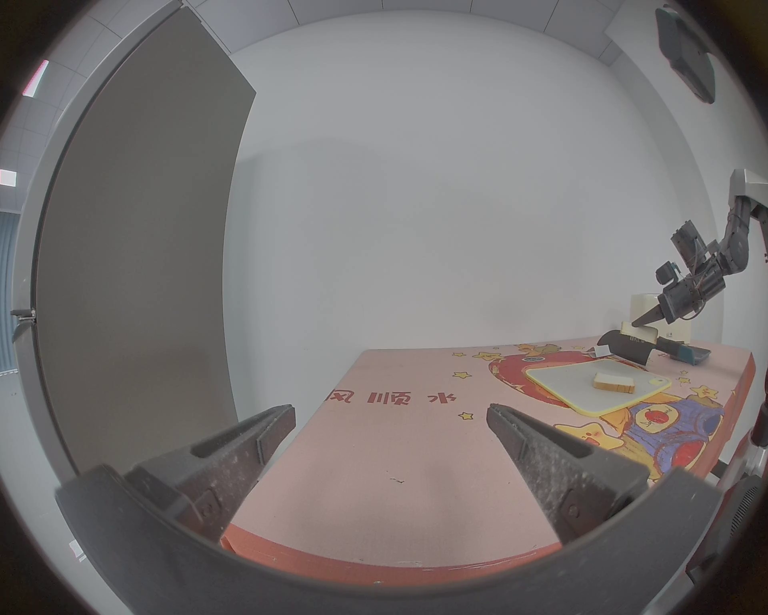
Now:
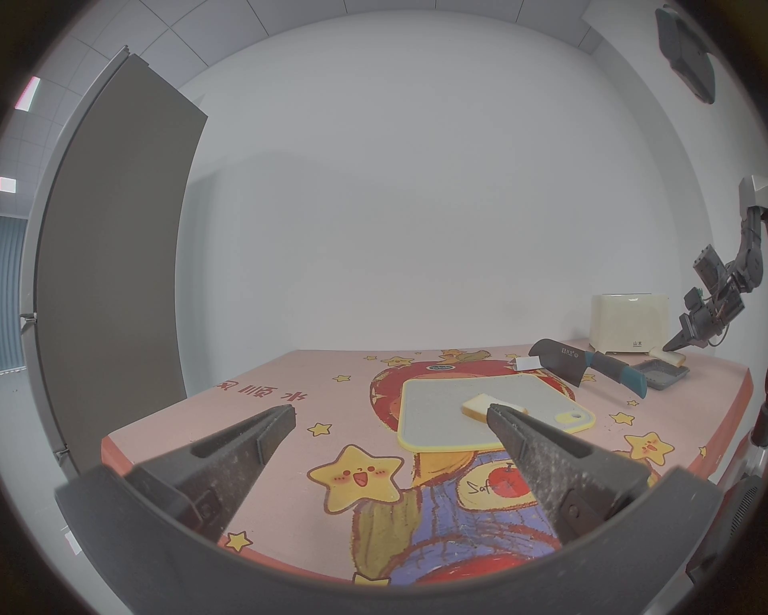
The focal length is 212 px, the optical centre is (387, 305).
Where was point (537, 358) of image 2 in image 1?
[606, 347]
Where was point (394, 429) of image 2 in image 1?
[566, 407]
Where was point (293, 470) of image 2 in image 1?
hidden
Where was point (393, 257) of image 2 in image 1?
[470, 255]
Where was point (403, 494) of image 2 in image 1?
[622, 439]
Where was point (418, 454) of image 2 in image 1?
[601, 417]
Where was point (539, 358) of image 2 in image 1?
[608, 346]
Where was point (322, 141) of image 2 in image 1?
[387, 133]
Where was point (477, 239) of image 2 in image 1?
[540, 242]
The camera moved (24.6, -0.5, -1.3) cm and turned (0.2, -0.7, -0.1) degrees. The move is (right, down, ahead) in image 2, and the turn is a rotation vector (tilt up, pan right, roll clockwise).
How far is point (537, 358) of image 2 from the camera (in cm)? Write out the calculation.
In image 1: (606, 347)
Lens distortion: too large to triangulate
Estimated depth ≈ 39.2 cm
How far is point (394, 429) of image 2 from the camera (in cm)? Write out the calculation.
In image 1: (566, 407)
Lens distortion: too large to triangulate
Estimated depth ≈ 23.4 cm
